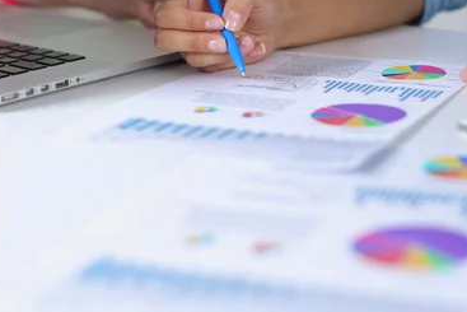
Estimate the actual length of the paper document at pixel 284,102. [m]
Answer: Looks like 0.31 m.
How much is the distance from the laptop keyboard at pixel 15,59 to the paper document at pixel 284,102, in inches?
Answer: 12 in or so.
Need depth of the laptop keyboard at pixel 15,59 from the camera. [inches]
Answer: The laptop keyboard at pixel 15,59 sits about 51 in away.
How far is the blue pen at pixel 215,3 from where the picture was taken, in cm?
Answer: It's roughly 125 cm from the lens.
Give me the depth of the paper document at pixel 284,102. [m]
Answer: Around 1.13 m.
